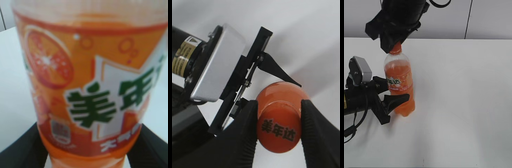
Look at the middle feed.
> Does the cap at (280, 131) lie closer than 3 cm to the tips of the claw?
Yes.
